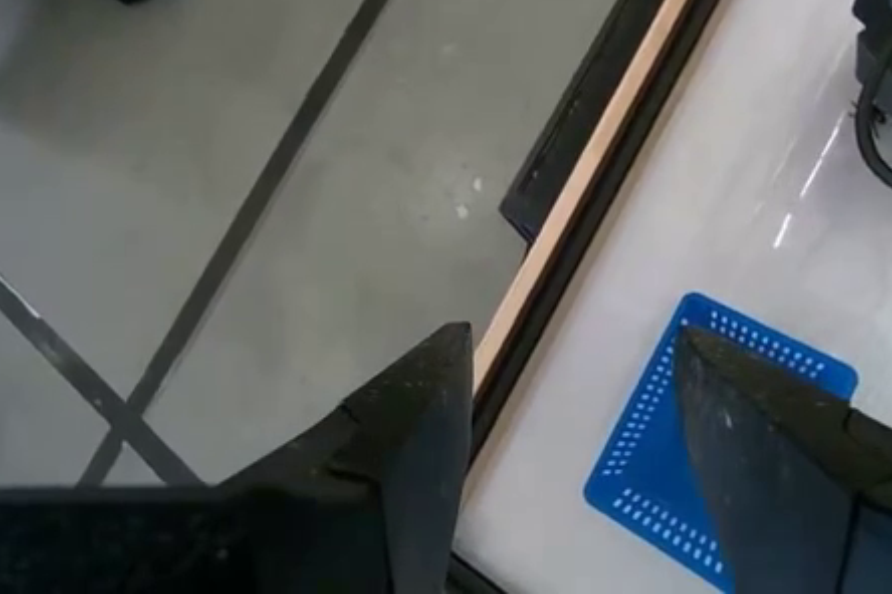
> Is the tool tip left of the blue basket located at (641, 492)?
Yep
> How far does the hand have to reach forward to get level with the blue basket (cm)? Roughly is fine. Leave out the unit.
27
